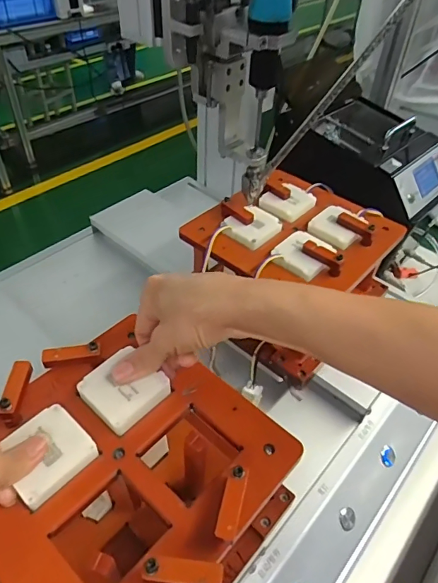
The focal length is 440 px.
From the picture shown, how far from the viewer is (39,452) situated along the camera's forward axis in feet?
0.931

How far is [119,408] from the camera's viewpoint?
31.3 cm

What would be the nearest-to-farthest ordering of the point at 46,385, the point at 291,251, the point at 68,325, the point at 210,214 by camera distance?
1. the point at 46,385
2. the point at 291,251
3. the point at 210,214
4. the point at 68,325

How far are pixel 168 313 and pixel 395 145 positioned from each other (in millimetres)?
552

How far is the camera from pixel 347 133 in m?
0.741

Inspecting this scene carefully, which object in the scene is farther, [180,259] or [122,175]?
[122,175]

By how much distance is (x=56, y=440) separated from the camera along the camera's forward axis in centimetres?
29.7

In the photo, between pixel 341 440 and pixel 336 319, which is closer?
pixel 336 319

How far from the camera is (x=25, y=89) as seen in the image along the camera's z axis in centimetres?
229.4

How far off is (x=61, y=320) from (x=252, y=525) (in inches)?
13.19

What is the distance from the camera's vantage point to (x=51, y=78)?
2.401 meters

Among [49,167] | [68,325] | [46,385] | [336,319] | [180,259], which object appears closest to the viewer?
[336,319]

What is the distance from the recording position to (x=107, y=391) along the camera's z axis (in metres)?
0.321

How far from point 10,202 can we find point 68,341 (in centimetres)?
186.3

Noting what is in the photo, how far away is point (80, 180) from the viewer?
2308mm

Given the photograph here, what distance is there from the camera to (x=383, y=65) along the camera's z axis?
2.582 ft

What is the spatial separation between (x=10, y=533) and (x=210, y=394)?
0.155 m

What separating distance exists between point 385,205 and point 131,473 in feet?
1.850

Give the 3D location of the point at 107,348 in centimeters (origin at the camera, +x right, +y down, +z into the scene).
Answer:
(-9.1, 4.6, 35.6)

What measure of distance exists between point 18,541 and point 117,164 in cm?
228.1

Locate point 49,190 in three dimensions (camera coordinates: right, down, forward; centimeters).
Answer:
(-87.2, -51.9, 225.5)

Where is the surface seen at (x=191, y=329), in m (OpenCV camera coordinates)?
(-0.019, 0.025, 0.292)

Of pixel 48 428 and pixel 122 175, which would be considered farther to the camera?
pixel 122 175
